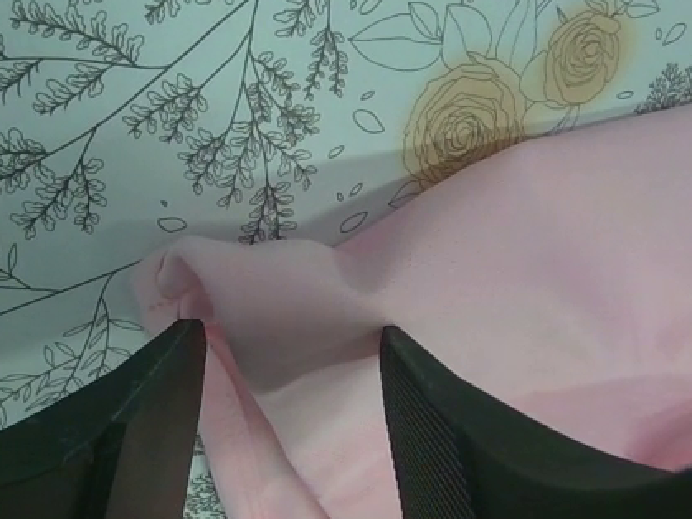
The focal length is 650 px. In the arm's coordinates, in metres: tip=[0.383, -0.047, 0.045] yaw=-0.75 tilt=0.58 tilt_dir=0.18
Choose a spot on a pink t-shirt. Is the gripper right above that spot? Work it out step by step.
Pink t-shirt: at (603, 237)
Where the gripper would land: (268, 311)
Gap right in the image ≈ 0.108 m
Gap up in the image ≈ 0.003 m
Image right, in the arm's axes = (cos(yaw), sin(yaw)) = (cos(-0.75), sin(-0.75)) = (0.732, -0.682)
Image up, in the arm's axes = (-sin(yaw), cos(yaw)) = (0.682, 0.732)
Move = gap right · image right + gap up · image up = 0.108 · (0.732, -0.682) + 0.003 · (0.682, 0.732) = (0.081, -0.071) m
Target = tip + move = (0.383, -0.047) + (0.081, -0.071) = (0.464, -0.118) m
Length of the move = √(0.081² + (-0.071)²) = 0.108 m
Lined up (within 0.02 m)? 0.108 ≥ 0.02, so no
